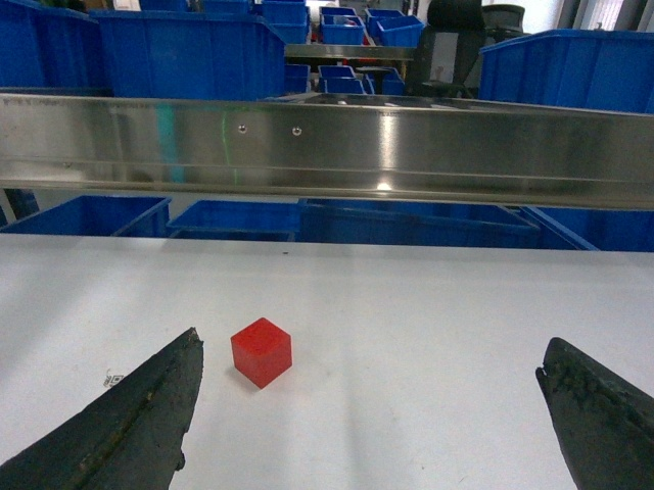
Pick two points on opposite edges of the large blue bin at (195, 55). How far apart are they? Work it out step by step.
True size ≈ 39.4 cm
Endpoints: (105, 53), (283, 57)
Apparent size = sqrt((283 - 105)^2 + (57 - 53)^2) = 178 px
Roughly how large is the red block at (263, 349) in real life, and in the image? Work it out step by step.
True size ≈ 4.8 cm
Endpoints: (238, 369), (285, 333)
Apparent size = sqrt((285 - 238)^2 + (369 - 333)^2) = 59 px
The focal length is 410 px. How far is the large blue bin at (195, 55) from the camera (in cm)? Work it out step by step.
Distance = focal length * true size / apparent size = 410 * 39.4 / 178 = 90.8 cm
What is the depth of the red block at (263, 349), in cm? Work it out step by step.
Distance = focal length * true size / apparent size = 410 * 4.8 / 59 = 33.4 cm
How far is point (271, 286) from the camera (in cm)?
44.3
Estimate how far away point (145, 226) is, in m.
1.26
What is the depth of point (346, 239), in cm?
79.6
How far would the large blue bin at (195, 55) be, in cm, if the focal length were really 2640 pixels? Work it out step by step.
Distance = focal length * true size / apparent size = 2640 * 39.4 / 178 = 584.4 cm
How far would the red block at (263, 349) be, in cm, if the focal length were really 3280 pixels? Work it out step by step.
Distance = focal length * true size / apparent size = 3280 * 4.8 / 59 = 266.8 cm
